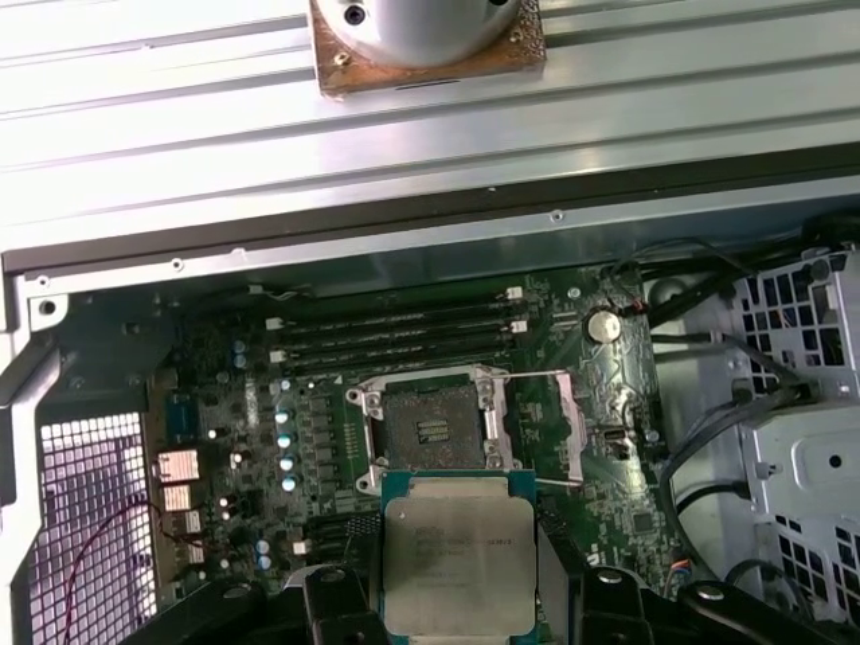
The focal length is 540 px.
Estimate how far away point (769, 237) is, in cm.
32.6
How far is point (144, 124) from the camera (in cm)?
36.8
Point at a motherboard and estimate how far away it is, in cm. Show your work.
Location: (305, 395)
Edges: (166, 436), (659, 427)
Apparent size = sqrt((659 - 166)**2 + (436 - 427)**2) = 493 px
Actual size ~ 30.4 cm
Distance from the camera = focal length * actual size / apparent size = 540 * 30.4 / 493 = 33.3 cm
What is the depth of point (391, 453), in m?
0.330
